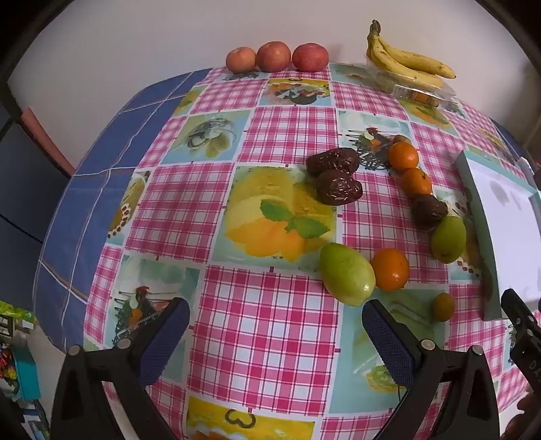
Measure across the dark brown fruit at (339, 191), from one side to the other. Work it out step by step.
Actual span ≈ 3.3 cm
Edges: (339, 170), (339, 205)
Span in the image = 205 − 170 = 35 px
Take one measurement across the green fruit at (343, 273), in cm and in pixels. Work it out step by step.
Actual span ≈ 3.7 cm
Edges: (327, 290), (362, 255)
Span in the image = √((362 − 327)² + (290 − 255)²) = 49 px
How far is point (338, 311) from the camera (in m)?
0.163
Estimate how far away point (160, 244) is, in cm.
20.5
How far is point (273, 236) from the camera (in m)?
0.196
